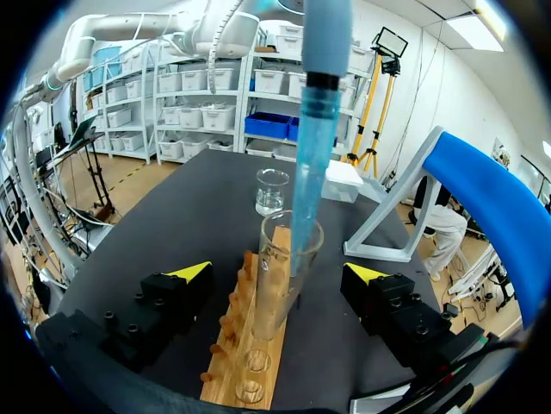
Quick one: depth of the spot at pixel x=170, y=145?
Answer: From the viewpoint of this photo, the spot at pixel x=170, y=145 is 181.4 centimetres away.
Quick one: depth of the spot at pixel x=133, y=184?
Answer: From the viewpoint of this photo, the spot at pixel x=133, y=184 is 162.4 centimetres away.
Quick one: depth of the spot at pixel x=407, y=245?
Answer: From the viewpoint of this photo, the spot at pixel x=407, y=245 is 30.5 centimetres away.
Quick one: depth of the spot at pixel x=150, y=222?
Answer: From the viewpoint of this photo, the spot at pixel x=150, y=222 is 30.6 centimetres away.
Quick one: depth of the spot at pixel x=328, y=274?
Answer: From the viewpoint of this photo, the spot at pixel x=328, y=274 is 27.7 centimetres away.
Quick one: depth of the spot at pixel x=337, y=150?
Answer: From the viewpoint of this photo, the spot at pixel x=337, y=150 is 171.3 centimetres away.
